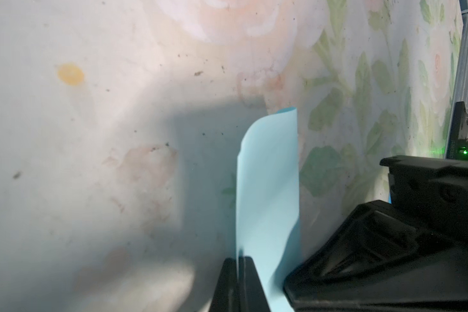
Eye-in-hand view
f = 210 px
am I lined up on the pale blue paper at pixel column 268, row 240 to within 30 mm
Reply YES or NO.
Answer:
YES
